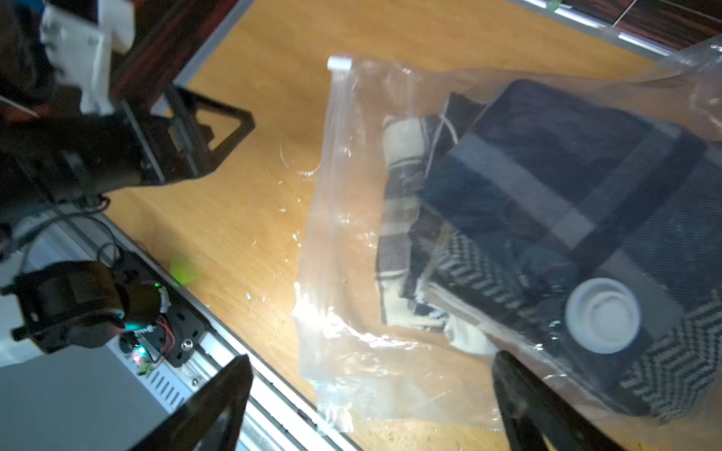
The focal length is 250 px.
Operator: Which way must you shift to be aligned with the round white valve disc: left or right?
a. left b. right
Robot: b. right
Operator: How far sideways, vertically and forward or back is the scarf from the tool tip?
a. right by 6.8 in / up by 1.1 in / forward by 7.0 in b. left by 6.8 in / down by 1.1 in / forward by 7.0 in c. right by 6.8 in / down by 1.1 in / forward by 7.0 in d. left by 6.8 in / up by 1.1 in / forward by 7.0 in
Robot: a. right by 6.8 in / up by 1.1 in / forward by 7.0 in
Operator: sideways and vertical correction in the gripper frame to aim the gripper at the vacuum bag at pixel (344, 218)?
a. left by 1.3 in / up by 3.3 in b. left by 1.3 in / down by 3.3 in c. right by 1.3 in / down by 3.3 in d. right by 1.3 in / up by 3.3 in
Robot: b. left by 1.3 in / down by 3.3 in
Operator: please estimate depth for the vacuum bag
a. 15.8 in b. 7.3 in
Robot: a. 15.8 in
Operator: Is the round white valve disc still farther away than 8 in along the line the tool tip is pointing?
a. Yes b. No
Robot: b. No
